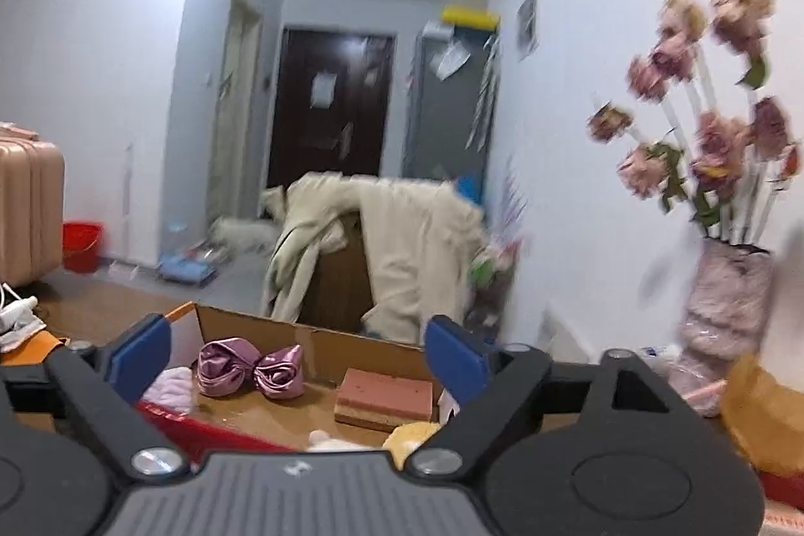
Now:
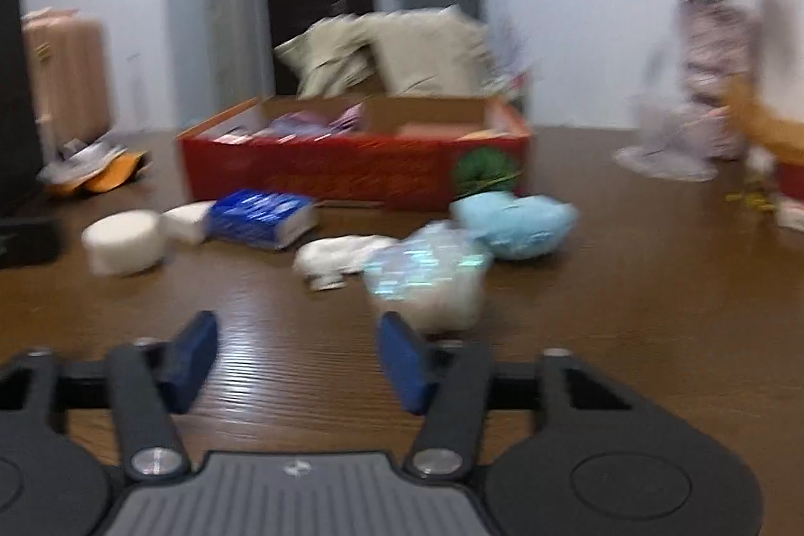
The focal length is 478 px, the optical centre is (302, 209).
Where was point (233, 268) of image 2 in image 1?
out of view
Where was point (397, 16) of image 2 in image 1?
[392, 184]
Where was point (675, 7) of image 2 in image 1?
[691, 229]
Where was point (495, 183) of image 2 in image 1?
hidden
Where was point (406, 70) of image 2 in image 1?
[388, 248]
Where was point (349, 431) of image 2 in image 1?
out of view
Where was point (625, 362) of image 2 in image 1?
out of view
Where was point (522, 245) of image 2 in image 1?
out of view
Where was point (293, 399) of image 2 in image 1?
out of view
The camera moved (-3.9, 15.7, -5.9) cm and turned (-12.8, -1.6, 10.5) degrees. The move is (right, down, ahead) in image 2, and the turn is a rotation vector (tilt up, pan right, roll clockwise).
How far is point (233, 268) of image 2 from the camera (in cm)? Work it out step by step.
Match in image 1: out of view, so can't triangulate
Depth ≈ 34.5 cm
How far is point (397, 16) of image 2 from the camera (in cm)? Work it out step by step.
Match in image 1: (392, 184)
Lens distortion: too large to triangulate
Depth ≈ 120.0 cm
